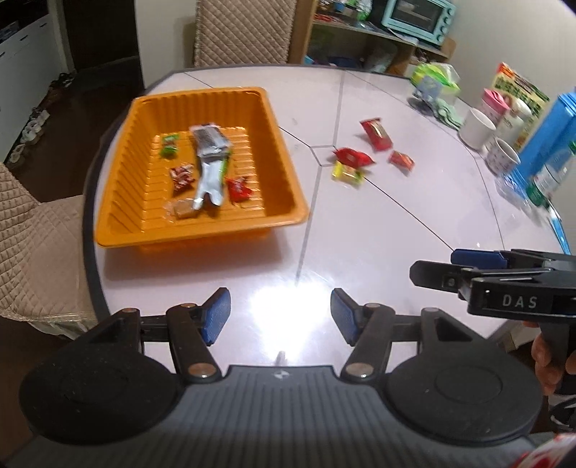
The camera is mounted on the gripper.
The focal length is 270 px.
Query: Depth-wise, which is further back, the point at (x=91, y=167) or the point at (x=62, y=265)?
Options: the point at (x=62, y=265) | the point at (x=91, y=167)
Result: the point at (x=62, y=265)
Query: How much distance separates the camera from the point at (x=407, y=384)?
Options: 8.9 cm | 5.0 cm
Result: 5.0 cm
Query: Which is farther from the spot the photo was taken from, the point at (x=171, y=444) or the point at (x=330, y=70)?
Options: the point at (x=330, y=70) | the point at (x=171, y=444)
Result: the point at (x=330, y=70)
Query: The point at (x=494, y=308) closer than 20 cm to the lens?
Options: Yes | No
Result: Yes
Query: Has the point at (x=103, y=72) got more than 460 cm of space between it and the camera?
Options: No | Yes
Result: No
